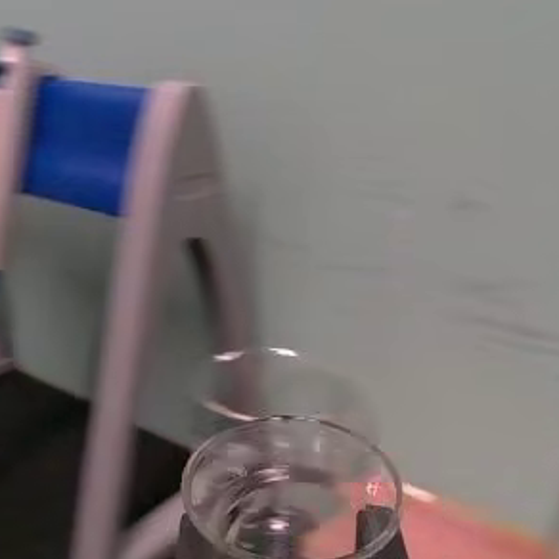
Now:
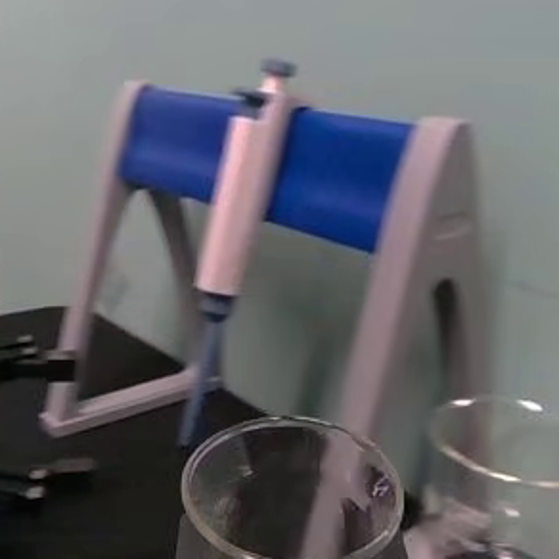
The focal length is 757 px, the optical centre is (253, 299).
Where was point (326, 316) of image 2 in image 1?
[107, 287]
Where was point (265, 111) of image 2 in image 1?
[7, 81]
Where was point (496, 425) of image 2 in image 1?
[267, 375]
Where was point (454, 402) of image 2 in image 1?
[218, 357]
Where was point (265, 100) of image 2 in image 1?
[5, 69]
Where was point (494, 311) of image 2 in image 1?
[256, 267]
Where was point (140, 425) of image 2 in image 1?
out of view
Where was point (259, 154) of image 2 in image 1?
[5, 123]
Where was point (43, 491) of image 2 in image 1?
out of view
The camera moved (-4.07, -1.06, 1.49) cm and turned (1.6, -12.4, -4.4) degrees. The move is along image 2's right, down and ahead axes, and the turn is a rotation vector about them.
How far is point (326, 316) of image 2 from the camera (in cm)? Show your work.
In image 1: (107, 287)
Lens distortion: small
With the camera's turn undone = (107, 287) rotated by (-1.6, 12.4, 4.4) degrees = (273, 303)
Disparity in x = 273 − 326 = -53 px
Pixels from centre = 273 − 253 = 20 px
Depth = (focal length × move right − pixels from centre × move ahead) ÷ disparity = (757 × (-4.07) − 20 × 1.49) ÷ (-53) = (-3080.99 − 29.8) ÷ (-53) = -3110.79 ÷ (-53) = 58.7 cm
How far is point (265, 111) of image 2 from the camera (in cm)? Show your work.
In image 1: (7, 81)
Lens distortion: small
With the camera's turn undone = (7, 81) rotated by (-1.6, 12.4, 4.4) degrees = (195, 101)
Disparity in x = 195 − 265 = -70 px
Pixels from centre = 195 − 253 = -58 px
Depth = (focal length × move right − pixels from centre × move ahead) ÷ disparity = (757 × (-4.07) − (-58) × 1.49) ÷ (-70) = (-3080.99 − (-86.42)) ÷ (-70) = -2994.57 ÷ (-70) = 42.8 cm
